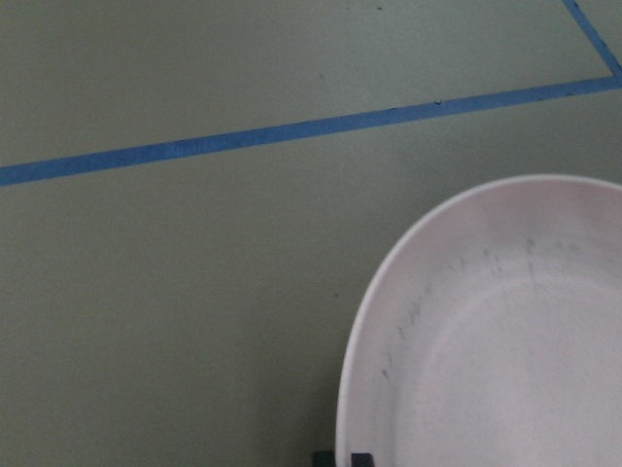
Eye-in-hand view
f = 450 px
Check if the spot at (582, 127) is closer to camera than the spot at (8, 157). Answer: No.
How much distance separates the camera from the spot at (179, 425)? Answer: 17.1 cm.
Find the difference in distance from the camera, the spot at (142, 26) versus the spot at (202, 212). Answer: 4.0 cm.
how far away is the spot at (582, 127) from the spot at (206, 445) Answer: 26.4 cm.
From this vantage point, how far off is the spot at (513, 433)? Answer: 18.5 cm.
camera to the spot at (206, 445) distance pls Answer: 17.0 cm.
